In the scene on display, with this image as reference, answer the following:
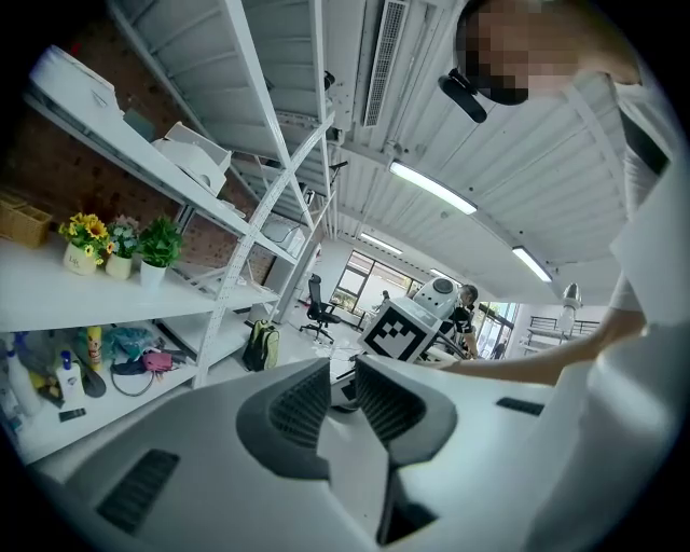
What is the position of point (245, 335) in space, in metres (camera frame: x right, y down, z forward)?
(-0.912, 0.528, 1.311)

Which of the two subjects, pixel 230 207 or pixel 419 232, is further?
pixel 419 232

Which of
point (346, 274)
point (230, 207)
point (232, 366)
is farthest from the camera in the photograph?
point (346, 274)

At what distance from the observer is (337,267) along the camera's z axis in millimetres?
5303

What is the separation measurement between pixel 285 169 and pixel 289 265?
1880 millimetres

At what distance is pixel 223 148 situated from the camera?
2.453 ft

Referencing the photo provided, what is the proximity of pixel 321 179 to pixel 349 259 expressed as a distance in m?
3.838

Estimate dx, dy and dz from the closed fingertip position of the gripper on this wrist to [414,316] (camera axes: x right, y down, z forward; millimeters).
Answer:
(69, -11, 58)

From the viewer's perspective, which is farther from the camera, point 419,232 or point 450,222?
point 419,232

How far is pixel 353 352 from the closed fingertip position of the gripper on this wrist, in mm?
3102

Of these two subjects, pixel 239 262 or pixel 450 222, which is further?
pixel 450 222

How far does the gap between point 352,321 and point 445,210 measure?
4.011 meters

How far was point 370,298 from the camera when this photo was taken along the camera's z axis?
5.146 metres

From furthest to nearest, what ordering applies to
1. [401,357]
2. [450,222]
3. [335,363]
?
[450,222] → [335,363] → [401,357]

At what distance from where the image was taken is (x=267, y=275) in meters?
2.609

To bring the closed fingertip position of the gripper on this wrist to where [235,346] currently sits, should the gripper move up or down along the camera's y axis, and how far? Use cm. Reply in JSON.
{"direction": "down", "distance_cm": 48.5}

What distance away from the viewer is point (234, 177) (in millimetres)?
1069

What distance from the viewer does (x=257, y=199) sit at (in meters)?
1.441

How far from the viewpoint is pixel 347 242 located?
536.6cm

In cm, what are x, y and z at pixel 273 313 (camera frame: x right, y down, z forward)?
(-79.4, 38.8, 170.2)

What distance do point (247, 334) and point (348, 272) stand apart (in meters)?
4.099

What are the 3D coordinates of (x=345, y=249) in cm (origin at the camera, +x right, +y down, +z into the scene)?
(2.6, -96.6, 537.8)

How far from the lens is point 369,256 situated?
5215mm

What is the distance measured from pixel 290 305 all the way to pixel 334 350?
105.4 cm

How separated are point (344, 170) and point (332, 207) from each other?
0.883 meters

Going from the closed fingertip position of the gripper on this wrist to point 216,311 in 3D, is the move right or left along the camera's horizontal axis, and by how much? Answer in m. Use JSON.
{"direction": "left", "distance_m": 0.682}

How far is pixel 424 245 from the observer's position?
3877 millimetres
